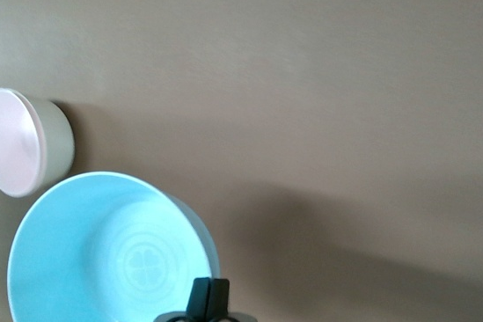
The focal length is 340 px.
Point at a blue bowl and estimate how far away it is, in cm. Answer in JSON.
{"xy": [108, 251], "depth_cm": 21.4}
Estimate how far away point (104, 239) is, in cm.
21.3
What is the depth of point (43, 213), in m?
0.18
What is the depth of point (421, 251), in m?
0.25
